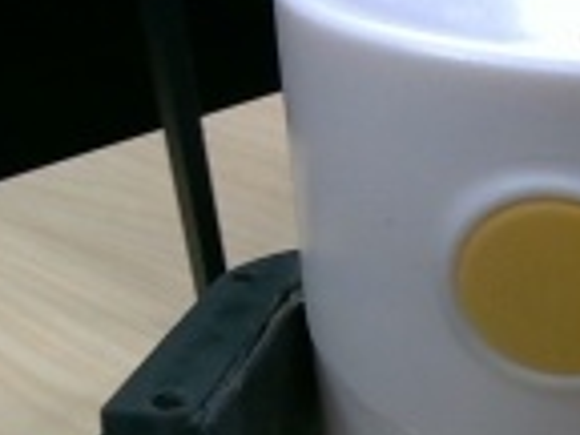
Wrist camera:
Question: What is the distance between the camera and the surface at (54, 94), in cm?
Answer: Roughly 111.3 cm.

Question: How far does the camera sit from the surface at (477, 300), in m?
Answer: That's 0.054 m.

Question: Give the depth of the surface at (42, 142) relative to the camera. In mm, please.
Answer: Around 1118 mm.

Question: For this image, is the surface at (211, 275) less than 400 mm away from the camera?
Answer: Yes

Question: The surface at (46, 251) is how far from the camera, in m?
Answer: Maybe 0.432 m.

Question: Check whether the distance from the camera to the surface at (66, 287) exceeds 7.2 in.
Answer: Yes

